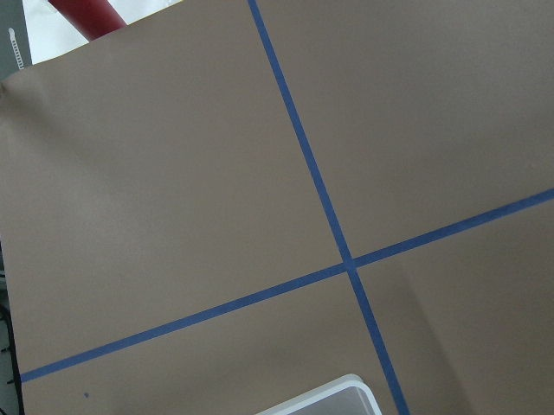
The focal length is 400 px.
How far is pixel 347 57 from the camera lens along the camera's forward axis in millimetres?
470

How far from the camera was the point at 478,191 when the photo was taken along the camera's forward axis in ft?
1.343

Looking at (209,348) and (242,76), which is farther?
(242,76)

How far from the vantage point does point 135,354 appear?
1.436 ft

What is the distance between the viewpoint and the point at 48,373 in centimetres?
45.1

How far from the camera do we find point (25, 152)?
52.5 centimetres

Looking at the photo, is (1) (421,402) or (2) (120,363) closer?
(1) (421,402)

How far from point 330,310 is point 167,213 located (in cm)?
21.4

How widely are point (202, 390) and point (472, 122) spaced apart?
0.398 meters

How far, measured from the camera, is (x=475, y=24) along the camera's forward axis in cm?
45.0

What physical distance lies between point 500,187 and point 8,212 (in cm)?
57.7

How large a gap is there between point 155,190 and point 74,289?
148 millimetres

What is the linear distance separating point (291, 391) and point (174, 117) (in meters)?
0.340

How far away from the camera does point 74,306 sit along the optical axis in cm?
46.4

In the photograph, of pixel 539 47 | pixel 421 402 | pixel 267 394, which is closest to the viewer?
pixel 421 402

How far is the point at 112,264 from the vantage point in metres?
0.467

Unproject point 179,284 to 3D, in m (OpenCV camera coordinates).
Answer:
(-0.108, 0.082, 0.446)

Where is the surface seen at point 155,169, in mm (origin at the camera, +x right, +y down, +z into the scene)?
(-147, -49, 484)

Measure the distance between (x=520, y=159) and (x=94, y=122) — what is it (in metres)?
0.497

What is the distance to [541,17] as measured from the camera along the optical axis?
0.437 meters

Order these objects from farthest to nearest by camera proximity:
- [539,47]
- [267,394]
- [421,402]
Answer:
[539,47] → [267,394] → [421,402]

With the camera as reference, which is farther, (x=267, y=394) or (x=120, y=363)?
(x=120, y=363)

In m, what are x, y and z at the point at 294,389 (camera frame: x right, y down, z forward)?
(0.017, 0.179, 0.400)
